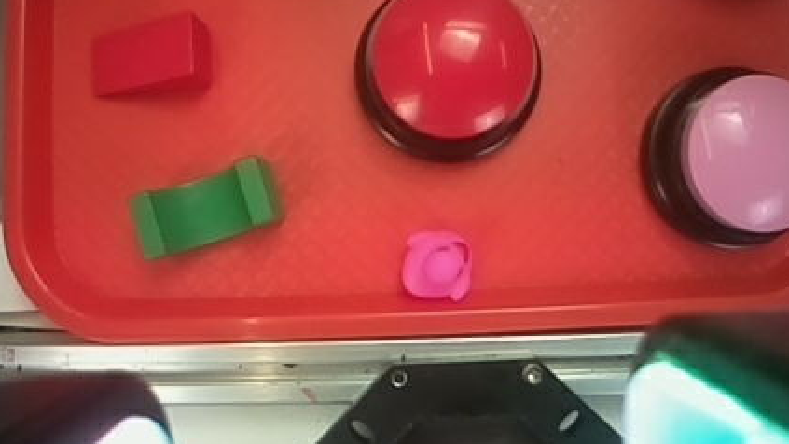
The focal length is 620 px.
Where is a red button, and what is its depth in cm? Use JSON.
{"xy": [452, 49], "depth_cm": 27.2}
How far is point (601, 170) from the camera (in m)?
0.299
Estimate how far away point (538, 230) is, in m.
0.296
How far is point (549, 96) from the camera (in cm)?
30.1
